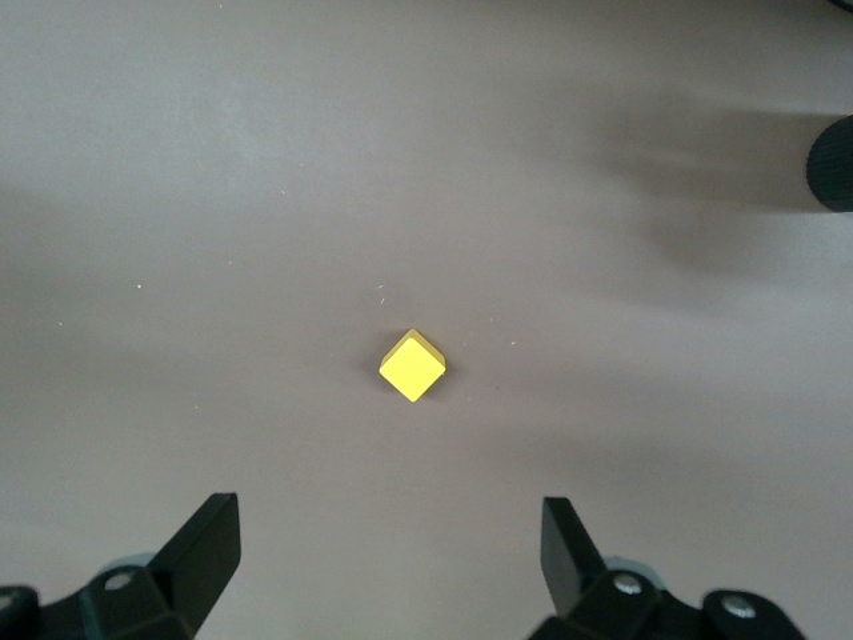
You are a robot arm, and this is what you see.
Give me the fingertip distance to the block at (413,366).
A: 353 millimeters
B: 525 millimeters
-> A
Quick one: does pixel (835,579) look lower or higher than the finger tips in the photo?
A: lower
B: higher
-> A
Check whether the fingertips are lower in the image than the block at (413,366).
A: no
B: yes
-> B
